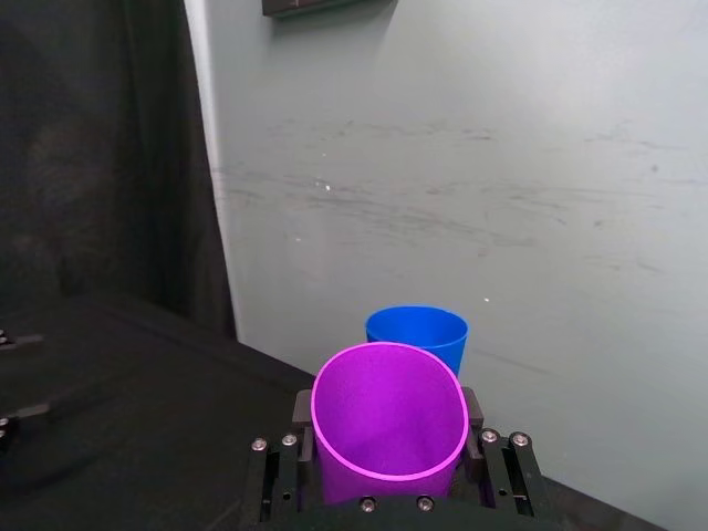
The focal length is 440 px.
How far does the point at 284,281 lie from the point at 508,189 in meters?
0.533

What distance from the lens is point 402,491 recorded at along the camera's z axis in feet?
0.405

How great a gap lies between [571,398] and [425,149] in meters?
0.426

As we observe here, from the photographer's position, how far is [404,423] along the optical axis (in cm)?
17.2

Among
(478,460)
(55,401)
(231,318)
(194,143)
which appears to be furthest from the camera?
(231,318)

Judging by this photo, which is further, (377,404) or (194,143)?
(194,143)

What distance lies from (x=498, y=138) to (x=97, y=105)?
662 mm

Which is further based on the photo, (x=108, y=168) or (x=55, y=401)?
(x=108, y=168)

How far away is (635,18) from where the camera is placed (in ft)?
1.552

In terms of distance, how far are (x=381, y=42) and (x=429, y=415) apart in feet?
2.131

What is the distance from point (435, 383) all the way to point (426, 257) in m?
0.570

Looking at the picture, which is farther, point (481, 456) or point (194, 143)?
point (194, 143)

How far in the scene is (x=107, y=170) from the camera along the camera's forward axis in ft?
2.562

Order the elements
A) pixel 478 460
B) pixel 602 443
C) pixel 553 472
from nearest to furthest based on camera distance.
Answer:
pixel 478 460
pixel 602 443
pixel 553 472

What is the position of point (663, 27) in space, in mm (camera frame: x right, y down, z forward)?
(330, -255, 460)

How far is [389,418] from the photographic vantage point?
17.3 cm

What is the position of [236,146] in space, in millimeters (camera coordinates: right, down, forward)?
(-257, -263, 954)

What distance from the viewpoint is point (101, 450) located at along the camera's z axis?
412 mm

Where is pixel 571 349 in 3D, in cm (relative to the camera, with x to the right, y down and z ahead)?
(30.6, 11.6, 60.8)

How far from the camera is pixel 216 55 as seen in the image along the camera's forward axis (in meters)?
0.914

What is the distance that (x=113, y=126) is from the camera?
768mm

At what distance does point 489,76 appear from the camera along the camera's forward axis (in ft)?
1.917

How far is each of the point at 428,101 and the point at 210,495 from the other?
0.572m
